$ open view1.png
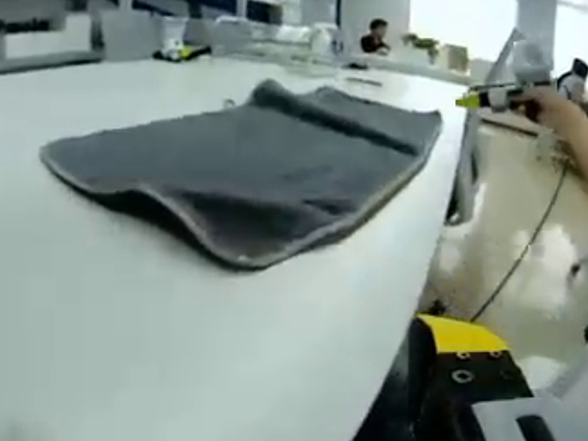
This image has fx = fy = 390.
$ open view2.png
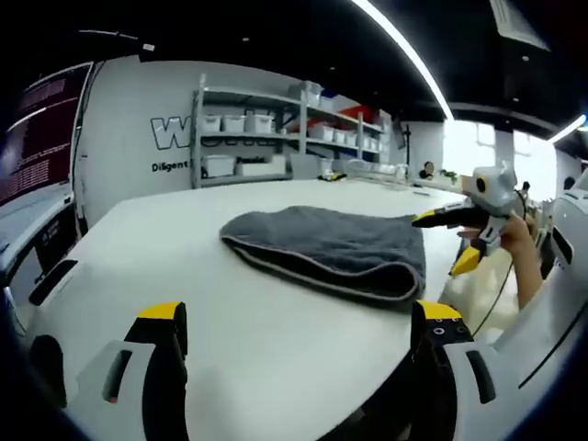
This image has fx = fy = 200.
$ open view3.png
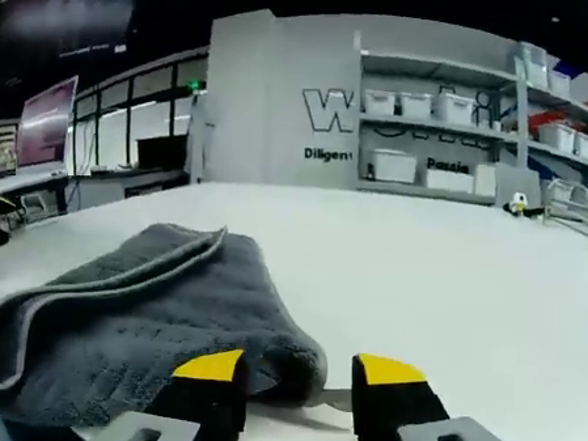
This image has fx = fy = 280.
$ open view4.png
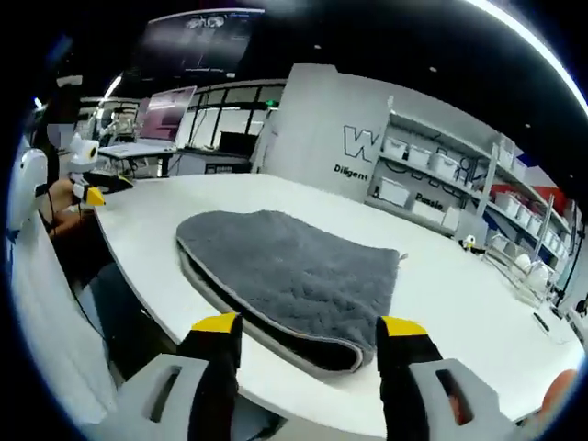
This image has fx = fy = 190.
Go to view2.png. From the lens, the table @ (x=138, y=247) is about 0.295 m away.
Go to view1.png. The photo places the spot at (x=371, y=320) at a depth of 0.215 m.
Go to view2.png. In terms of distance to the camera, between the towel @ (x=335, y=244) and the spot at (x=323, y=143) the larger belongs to the spot at (x=323, y=143).
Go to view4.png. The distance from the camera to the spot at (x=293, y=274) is 0.278 m.
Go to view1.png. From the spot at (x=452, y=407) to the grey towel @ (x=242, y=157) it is 0.356 m.
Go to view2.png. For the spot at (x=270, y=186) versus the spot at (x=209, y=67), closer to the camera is the spot at (x=270, y=186).
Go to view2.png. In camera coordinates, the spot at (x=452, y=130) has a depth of 4.179 m.
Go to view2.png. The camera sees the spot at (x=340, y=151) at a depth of 4.251 m.
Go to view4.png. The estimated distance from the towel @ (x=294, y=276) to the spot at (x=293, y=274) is 0.004 m.
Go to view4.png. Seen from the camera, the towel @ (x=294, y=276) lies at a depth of 0.274 m.
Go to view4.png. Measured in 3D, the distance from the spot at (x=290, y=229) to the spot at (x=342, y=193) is 2.578 m.
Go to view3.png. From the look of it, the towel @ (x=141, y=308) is 0.210 m from the camera.
